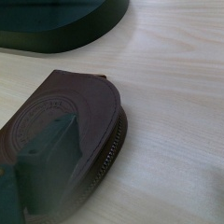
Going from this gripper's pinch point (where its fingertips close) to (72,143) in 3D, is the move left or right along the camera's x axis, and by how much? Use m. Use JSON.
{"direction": "left", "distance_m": 0.039}

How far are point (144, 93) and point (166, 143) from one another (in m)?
0.05

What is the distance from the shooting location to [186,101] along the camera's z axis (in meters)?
0.15

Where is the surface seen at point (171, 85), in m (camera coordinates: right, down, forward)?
(0.050, -0.022, 0.165)

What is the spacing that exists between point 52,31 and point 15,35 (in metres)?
0.05

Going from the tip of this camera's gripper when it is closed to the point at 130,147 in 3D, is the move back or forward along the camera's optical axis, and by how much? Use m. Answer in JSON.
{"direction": "forward", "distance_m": 0.038}

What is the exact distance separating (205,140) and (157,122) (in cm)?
3.7

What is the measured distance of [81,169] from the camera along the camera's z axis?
121mm

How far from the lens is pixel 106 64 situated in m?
0.20

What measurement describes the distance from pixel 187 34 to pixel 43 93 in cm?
14.4

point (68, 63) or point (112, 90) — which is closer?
point (112, 90)

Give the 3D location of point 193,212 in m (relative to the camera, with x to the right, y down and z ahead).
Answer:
(0.048, 0.059, 0.114)

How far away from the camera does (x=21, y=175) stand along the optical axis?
0.07 meters

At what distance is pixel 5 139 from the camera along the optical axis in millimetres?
151

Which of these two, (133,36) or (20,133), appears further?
(133,36)

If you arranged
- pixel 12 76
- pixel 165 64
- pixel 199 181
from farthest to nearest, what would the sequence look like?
pixel 12 76 → pixel 165 64 → pixel 199 181

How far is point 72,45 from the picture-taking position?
0.739ft

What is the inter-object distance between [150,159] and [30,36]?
0.18m

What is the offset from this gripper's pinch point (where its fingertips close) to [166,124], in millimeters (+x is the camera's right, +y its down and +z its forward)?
(19, 3, 38)

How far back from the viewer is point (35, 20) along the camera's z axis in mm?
289

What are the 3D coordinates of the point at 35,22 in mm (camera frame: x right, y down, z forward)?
(-102, -120, 285)

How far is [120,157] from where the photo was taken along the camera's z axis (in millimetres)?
146

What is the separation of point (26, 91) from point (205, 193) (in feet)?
0.61

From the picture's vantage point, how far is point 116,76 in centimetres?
18.9

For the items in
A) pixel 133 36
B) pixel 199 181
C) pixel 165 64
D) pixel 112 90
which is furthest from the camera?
pixel 133 36

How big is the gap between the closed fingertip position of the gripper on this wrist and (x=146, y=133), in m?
0.04
